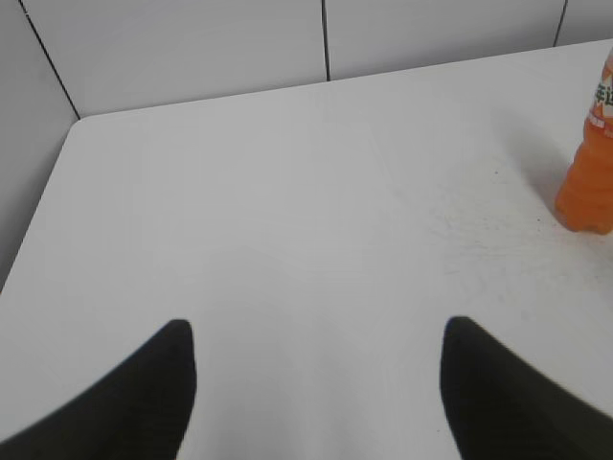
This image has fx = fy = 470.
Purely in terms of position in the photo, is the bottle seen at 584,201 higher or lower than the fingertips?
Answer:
The bottle seen at 584,201 is higher in the photo.
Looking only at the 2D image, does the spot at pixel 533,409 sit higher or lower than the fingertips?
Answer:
The spot at pixel 533,409 is lower in the 2D image.
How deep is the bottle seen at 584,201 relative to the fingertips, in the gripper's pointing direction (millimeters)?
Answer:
Something like 333 mm.
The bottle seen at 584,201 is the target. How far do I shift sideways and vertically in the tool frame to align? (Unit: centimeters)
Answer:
You'd move 26.2 cm right and 7.7 cm down.
